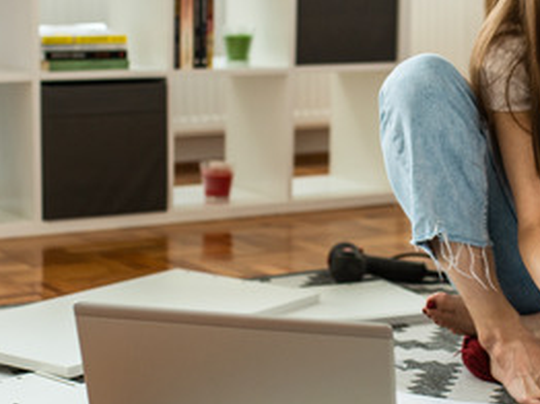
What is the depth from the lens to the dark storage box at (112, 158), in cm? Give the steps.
Edges: (104, 79), (104, 216)
Physical size parallel to the image plane: about 27.1 cm
Size in the image = 216 - 79 = 137 px
Focal length: about 1430 px
Depth = focal length * physical size / size in the image = 1430 * 27.1 / 137 = 282.9 cm
